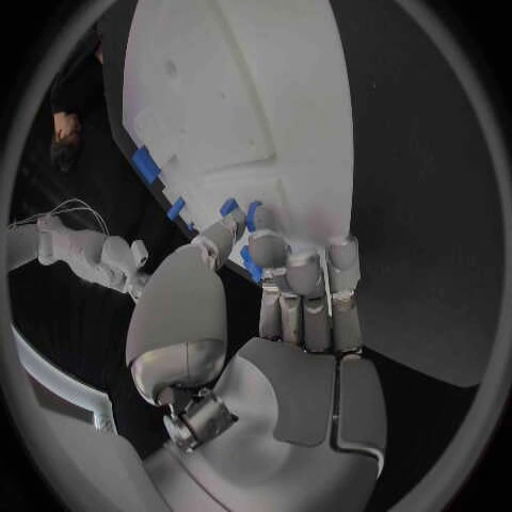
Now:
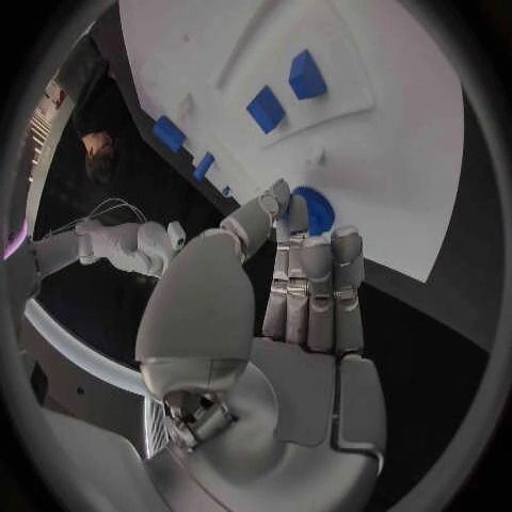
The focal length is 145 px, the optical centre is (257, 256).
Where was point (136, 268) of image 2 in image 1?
[98, 279]
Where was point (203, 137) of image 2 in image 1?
[178, 182]
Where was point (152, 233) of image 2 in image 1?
[117, 247]
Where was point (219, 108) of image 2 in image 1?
[197, 178]
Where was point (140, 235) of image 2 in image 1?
[105, 247]
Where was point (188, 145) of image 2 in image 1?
[162, 177]
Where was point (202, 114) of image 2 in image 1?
[182, 171]
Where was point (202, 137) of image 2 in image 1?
[177, 181]
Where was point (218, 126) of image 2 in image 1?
[193, 186]
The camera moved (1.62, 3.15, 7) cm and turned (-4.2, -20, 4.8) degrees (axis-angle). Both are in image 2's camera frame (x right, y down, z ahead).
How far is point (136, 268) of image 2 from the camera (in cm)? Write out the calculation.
In image 1: (98, 279)
Lens distortion: too large to triangulate
Depth by eye ≈ 29.6 cm
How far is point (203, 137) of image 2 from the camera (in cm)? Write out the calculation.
In image 1: (178, 182)
Lens distortion: too large to triangulate
Depth by eye ≈ 18.7 cm
